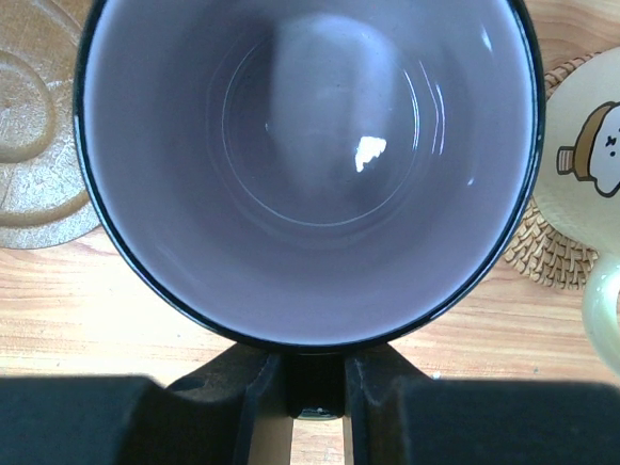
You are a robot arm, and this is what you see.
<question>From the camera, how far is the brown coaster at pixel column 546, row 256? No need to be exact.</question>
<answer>7 inches</answer>
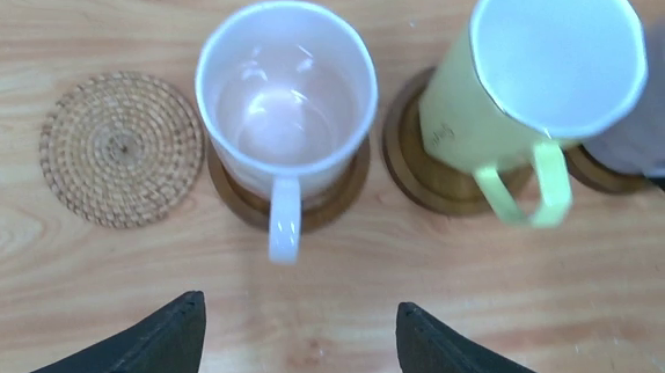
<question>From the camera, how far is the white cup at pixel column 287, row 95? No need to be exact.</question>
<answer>12 inches</answer>
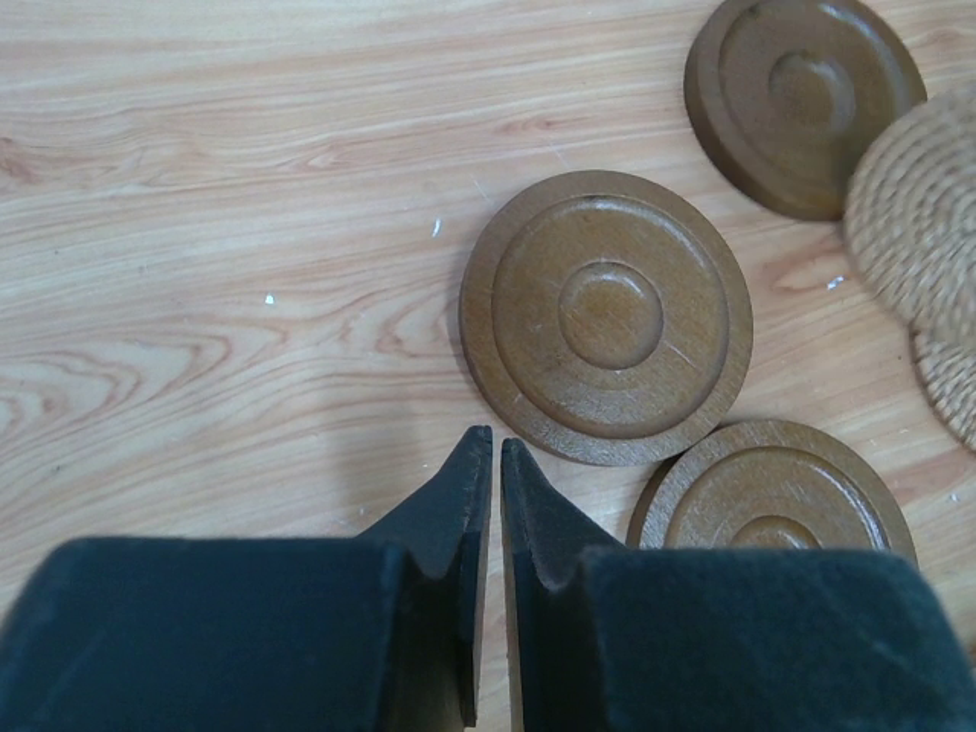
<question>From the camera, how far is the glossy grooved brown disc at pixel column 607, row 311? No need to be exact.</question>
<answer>9 inches</answer>
